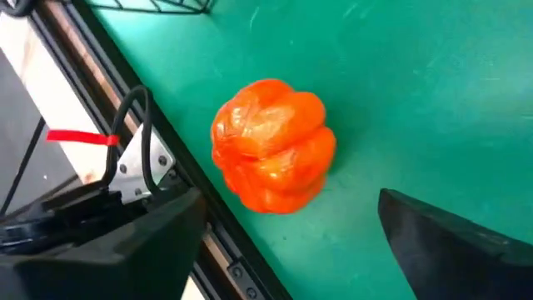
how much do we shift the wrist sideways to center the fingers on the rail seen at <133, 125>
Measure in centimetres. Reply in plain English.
The side-to-side move that centers the gripper on the rail seen at <133, 125> is 14.3cm left.

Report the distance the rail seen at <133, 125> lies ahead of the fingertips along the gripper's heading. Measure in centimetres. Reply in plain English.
Measured along the approach axis, the fingertips are short of the rail seen at <133, 125> by 16.0cm.

